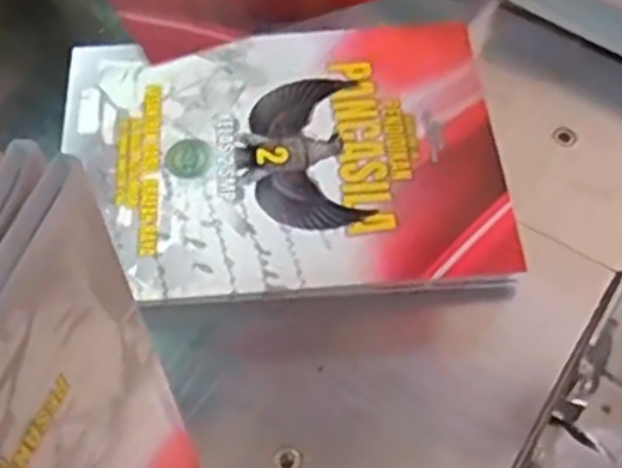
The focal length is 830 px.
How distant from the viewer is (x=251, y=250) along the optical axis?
538 millimetres

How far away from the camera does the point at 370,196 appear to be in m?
0.556

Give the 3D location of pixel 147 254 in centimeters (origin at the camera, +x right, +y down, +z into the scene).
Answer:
(-10.6, 1.3, 53.6)

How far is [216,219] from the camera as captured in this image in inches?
21.54

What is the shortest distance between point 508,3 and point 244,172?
0.276 m

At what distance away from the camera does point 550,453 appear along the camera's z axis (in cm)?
125.5

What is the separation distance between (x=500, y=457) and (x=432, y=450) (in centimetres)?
4.1

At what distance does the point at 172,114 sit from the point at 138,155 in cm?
4.0

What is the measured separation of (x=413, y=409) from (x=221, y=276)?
0.472ft

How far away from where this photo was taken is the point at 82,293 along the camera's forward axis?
258 millimetres

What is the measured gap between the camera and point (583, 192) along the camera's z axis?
1.885 feet

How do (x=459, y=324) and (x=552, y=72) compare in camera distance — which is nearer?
(x=459, y=324)

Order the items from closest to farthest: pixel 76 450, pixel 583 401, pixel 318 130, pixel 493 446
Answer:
pixel 76 450
pixel 493 446
pixel 318 130
pixel 583 401

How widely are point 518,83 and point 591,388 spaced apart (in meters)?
0.797

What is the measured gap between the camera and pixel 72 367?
0.877 feet

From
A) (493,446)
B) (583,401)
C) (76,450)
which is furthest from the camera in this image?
(583,401)

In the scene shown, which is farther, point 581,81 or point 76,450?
point 581,81

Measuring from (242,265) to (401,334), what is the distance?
4.36 inches

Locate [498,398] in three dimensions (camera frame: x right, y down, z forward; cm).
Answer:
(11.7, 10.1, 52.9)

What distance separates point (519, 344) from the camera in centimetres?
54.2

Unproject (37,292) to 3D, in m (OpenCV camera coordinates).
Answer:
(-0.076, 0.016, 0.231)

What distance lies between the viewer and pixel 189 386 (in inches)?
19.86

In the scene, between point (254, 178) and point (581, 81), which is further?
point (581, 81)
